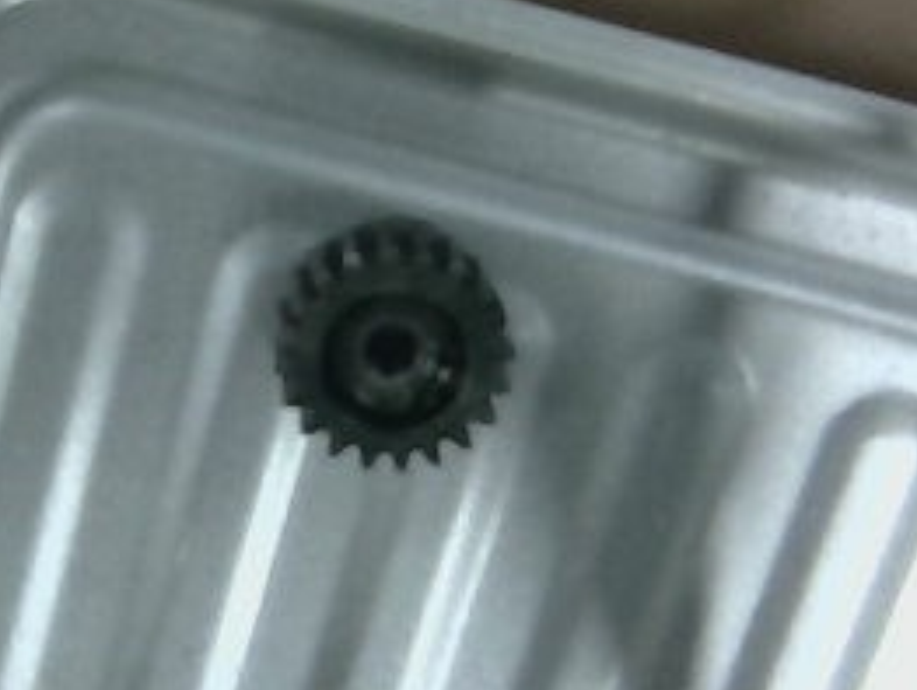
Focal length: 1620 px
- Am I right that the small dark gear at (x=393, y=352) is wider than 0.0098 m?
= Yes
